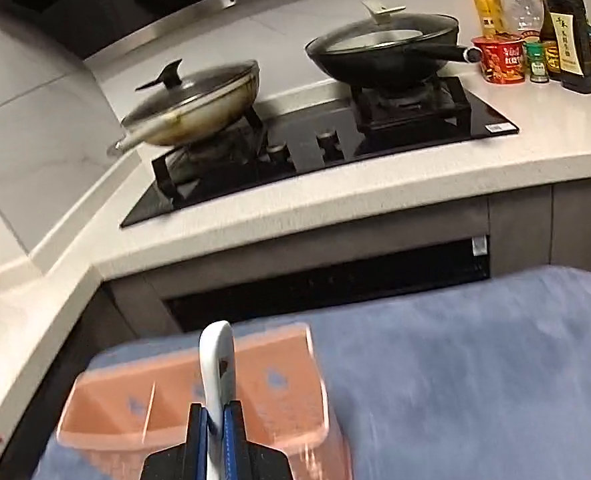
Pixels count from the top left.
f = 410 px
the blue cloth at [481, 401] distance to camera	12.6 inches
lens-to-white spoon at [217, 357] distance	4.2 inches
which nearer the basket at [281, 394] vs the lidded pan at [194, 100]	the basket
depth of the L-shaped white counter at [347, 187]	23.9 inches
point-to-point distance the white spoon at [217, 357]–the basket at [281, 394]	7.6 inches
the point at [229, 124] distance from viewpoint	32.2 inches
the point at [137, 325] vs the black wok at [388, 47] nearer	the black wok at [388, 47]
